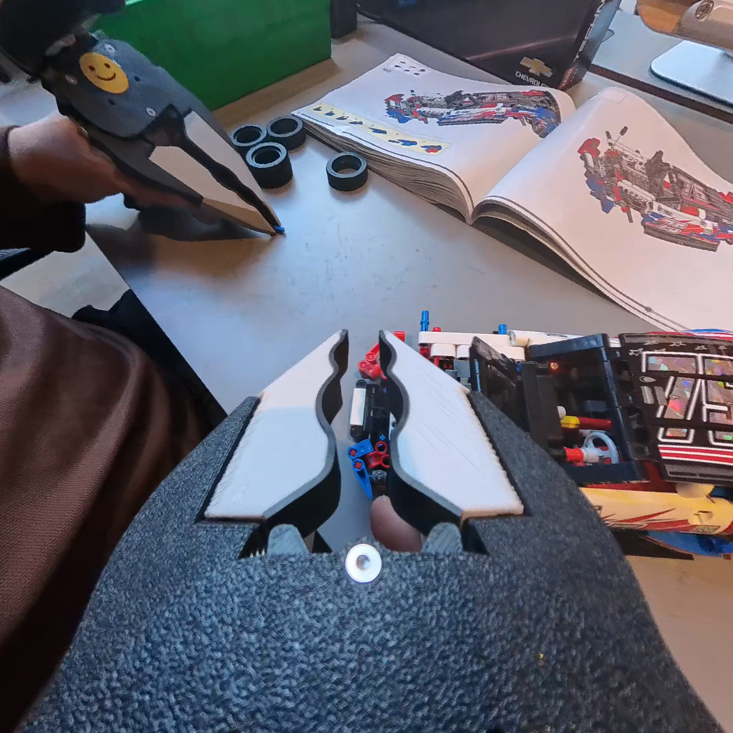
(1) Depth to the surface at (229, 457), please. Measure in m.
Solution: It's about 0.075 metres away.
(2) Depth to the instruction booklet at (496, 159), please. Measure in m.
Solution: It's about 0.286 metres away.
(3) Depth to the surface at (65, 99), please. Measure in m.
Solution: It's about 0.198 metres away.
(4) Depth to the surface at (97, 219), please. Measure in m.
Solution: It's about 0.318 metres away.
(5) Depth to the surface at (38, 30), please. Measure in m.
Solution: It's about 0.177 metres away.
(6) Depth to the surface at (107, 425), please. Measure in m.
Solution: It's about 0.205 metres away.
